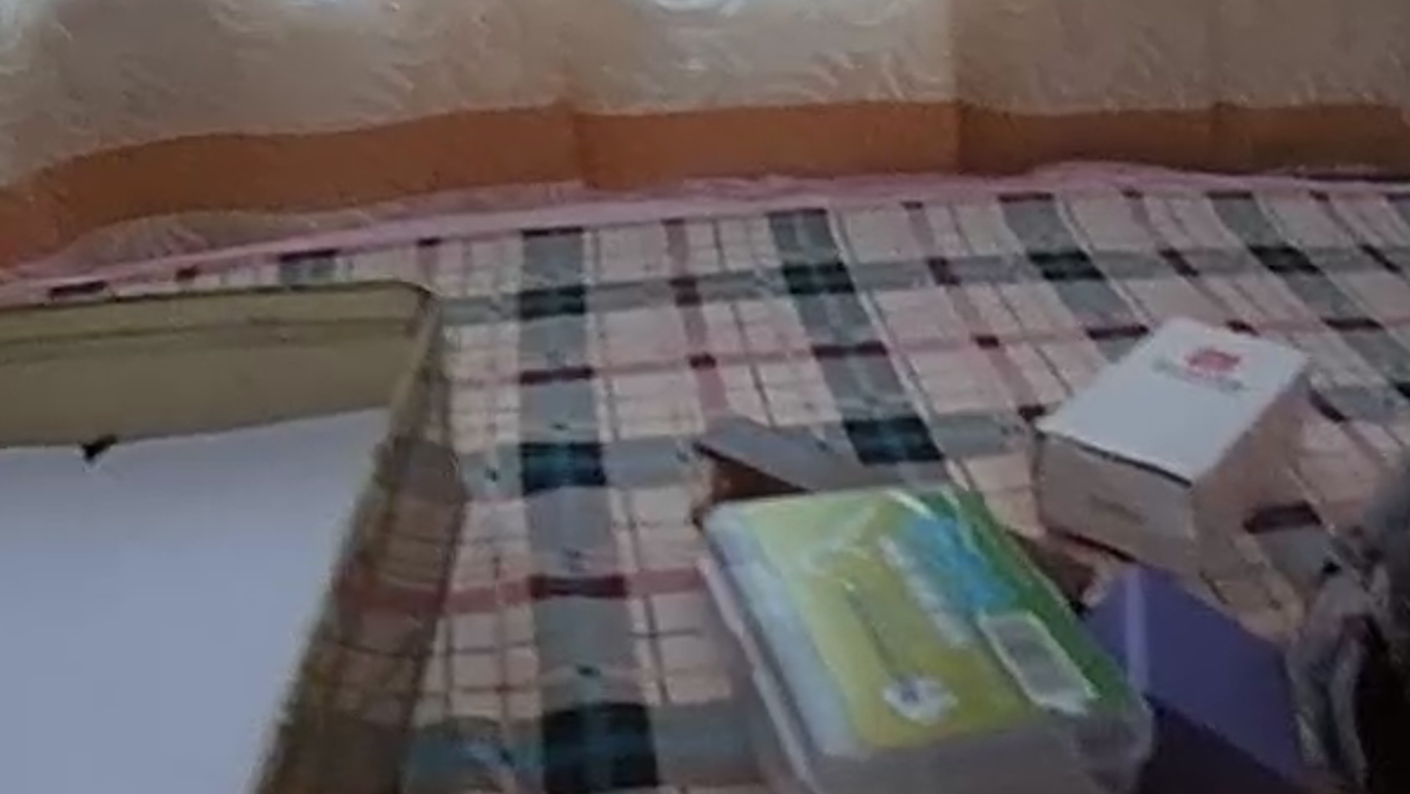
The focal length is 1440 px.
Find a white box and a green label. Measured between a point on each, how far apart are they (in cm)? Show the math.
White box: at (1180, 421), depth ≈ 30.7 cm
Green label: at (927, 665), depth ≈ 20.9 cm
Difference in the image plane ≈ 9.0 cm
Depth difference = 30.7 - 20.9 = 9.8 cm
Straight-line distance = sqrt(difference in the image plane^2 + depth difference^2) = sqrt(9.0^2 + 9.8^2) = 13.3 cm
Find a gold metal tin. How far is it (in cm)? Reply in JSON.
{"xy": [273, 776], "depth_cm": 18.4}
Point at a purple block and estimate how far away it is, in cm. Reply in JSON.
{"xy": [1202, 698], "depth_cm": 22.7}
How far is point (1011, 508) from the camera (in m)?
0.330
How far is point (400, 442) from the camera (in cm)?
27.2
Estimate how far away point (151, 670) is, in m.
0.278
